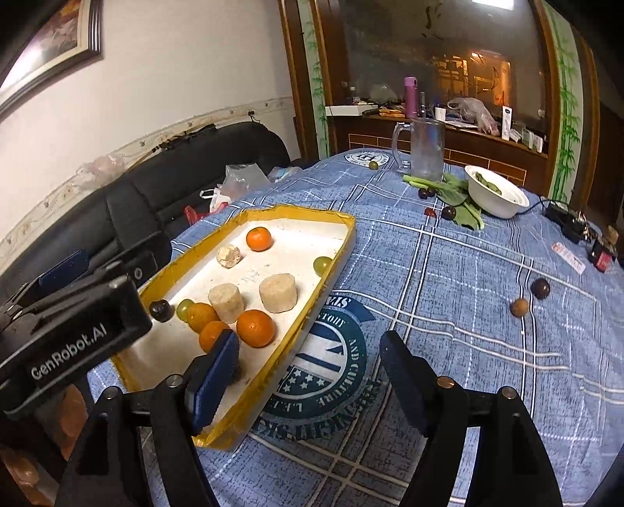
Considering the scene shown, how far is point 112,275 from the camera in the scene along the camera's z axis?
71mm

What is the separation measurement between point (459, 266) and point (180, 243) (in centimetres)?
42.6

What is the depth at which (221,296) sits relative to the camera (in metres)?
0.23

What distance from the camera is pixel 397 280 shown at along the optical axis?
10.35 inches

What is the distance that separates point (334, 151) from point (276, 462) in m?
1.52

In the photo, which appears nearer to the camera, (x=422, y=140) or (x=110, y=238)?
(x=422, y=140)

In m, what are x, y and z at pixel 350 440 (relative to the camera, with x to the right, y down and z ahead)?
(0.031, 0.125, 0.140)

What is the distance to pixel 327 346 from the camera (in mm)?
209

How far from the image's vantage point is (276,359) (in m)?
0.15

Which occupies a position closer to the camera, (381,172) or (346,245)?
(346,245)

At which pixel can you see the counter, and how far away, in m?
(448, 296), 0.234 m

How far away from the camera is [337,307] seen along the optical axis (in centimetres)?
23.9

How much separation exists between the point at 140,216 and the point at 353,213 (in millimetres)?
884

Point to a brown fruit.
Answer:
(518, 307)

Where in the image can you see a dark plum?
[539, 288]

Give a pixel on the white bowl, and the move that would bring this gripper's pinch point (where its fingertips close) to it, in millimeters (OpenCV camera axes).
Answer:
[495, 194], offset (315, -162, 169)

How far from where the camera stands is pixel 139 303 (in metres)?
0.06

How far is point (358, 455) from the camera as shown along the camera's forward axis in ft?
0.42

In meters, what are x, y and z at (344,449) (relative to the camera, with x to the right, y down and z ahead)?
(0.026, 0.129, 0.135)

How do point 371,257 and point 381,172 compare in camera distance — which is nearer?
point 371,257

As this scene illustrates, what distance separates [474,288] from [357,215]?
210 millimetres
